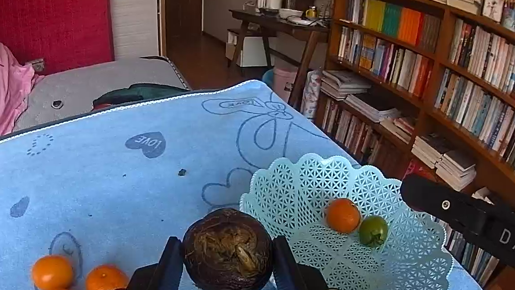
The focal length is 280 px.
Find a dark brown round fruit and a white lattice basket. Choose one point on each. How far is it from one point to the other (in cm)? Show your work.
Dark brown round fruit: pixel (227, 251), depth ~ 10.8 cm
White lattice basket: pixel (293, 191), depth ~ 30.4 cm
Difference in the image plane ~ 7.4 cm
Depth difference = 30.4 - 10.8 = 19.6 cm
Straight-line distance = sqrt(difference in the image plane**2 + depth difference**2) = sqrt(7.4**2 + 19.6**2) = 21.0 cm
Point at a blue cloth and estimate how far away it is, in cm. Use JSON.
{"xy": [94, 191], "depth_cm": 33.1}
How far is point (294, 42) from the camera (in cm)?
237.1
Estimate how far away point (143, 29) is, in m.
2.897
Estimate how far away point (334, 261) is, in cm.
25.3
